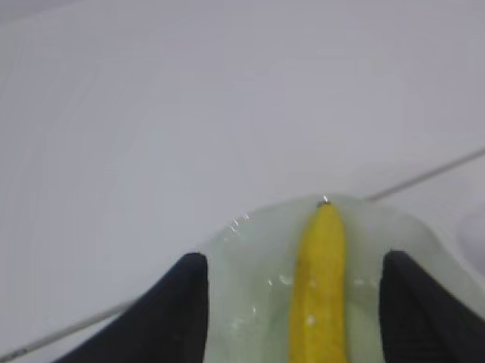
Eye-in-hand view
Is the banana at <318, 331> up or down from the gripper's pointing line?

down

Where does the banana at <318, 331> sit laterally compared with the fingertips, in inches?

right by 0.7 inches

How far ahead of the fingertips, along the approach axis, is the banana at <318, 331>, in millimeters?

around 157 millimeters

